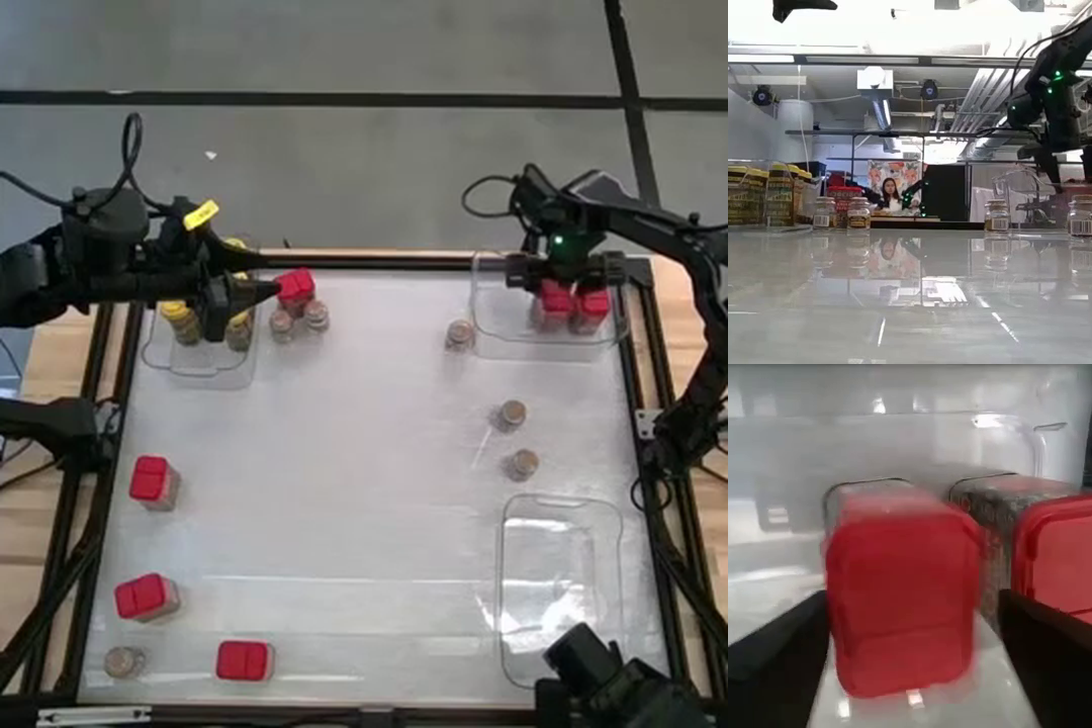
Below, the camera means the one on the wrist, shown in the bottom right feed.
(1) Let me know the depth of the red square-topped box seen at (x=902, y=602). Report lengths in centimeters. Use a full sentence.
Solution: The red square-topped box seen at (x=902, y=602) sits 9.6 cm from the camera.
(2) depth check: the surface at (x=964, y=437) beyond the surface at (x=1065, y=685)? (yes/no)
Solution: Yes
(3) What's the camera depth reading for the surface at (x=834, y=691), in centimeters? Use a full sentence.
Solution: The distance between the lens and the surface at (x=834, y=691) is 21.5 cm.
